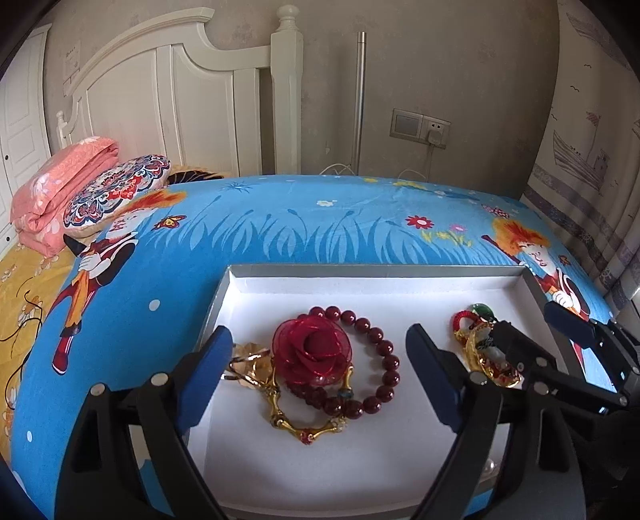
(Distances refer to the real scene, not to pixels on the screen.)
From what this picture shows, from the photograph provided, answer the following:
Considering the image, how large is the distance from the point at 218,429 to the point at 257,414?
2.8 centimetres

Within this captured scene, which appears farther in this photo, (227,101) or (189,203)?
(227,101)

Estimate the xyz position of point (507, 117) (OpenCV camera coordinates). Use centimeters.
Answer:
(57.7, -44.7, 48.5)

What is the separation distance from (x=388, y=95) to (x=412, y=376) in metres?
0.696

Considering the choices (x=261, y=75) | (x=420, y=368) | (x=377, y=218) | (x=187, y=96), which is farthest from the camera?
(x=187, y=96)

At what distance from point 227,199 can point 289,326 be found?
246mm

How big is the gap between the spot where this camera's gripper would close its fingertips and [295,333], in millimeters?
15

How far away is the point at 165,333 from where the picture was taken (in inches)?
6.66

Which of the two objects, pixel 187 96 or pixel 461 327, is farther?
pixel 187 96

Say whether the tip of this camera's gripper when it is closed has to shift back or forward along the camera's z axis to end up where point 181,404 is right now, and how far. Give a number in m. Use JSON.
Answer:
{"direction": "back", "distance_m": 0.071}

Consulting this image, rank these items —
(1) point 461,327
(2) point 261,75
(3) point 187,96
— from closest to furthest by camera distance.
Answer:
(1) point 461,327, (2) point 261,75, (3) point 187,96

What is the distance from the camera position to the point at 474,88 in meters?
0.468

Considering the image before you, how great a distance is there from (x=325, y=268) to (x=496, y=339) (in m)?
0.142

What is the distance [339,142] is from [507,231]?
0.541 m

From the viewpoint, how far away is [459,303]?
194mm

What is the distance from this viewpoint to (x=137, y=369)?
0.140 meters

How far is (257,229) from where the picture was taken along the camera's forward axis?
0.916 feet

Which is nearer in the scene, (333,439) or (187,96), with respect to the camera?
(333,439)

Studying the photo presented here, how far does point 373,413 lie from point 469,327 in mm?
110

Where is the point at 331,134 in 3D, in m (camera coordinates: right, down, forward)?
(0.037, -0.386, 0.666)

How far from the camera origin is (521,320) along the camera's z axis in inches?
7.00

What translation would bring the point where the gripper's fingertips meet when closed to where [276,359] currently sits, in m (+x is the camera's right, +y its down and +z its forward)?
(-0.025, 0.021, 0.005)

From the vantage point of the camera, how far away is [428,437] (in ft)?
0.381

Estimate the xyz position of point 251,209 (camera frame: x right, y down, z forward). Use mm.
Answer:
(-89, -71, 308)

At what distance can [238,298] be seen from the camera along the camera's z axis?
0.620ft

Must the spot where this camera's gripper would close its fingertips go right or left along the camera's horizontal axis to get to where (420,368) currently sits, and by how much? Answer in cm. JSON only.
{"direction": "right", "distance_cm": 4.2}

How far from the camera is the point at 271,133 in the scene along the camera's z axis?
658mm
